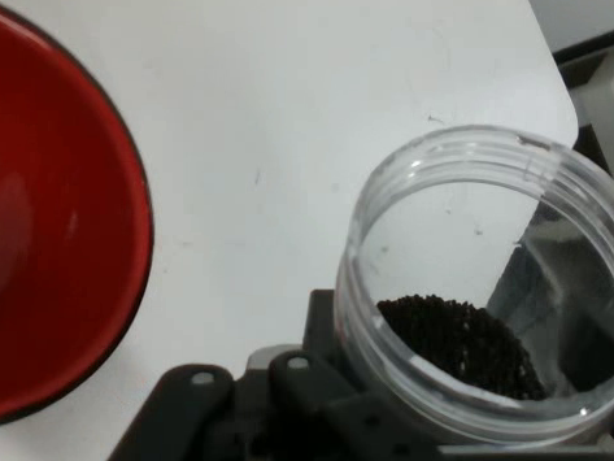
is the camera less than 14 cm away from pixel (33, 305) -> No
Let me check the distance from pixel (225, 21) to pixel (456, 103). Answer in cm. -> 25.2 cm
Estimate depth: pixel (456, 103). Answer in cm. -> 65.3 cm
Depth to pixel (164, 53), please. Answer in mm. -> 431 mm
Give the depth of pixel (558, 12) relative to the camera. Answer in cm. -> 117.6 cm
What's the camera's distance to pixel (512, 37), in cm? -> 75.3 cm
